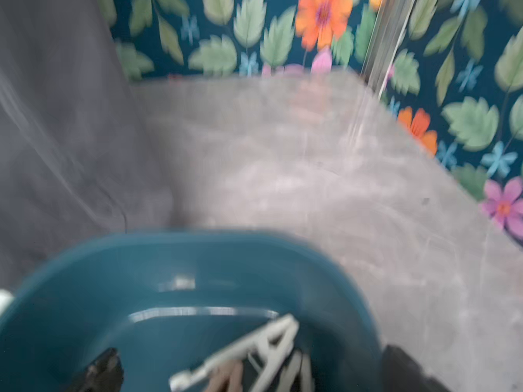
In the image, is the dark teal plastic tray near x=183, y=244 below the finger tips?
No.

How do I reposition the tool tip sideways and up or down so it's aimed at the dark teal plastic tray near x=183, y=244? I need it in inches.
1.3 in left and 0.4 in up.

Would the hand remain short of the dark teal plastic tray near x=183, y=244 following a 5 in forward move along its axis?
No.

